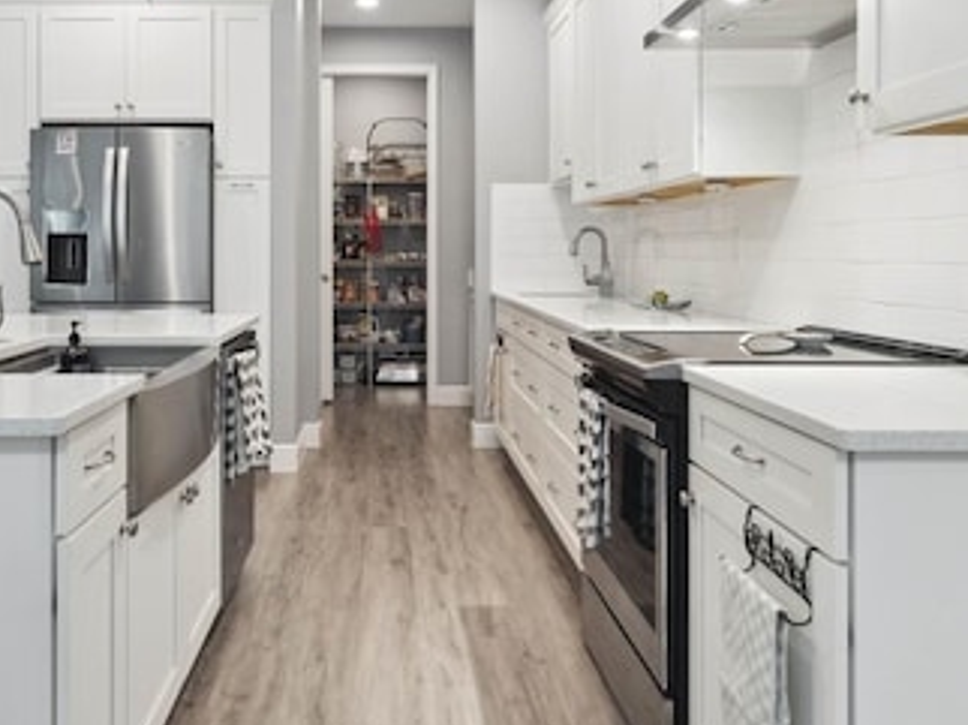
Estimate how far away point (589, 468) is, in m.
2.301
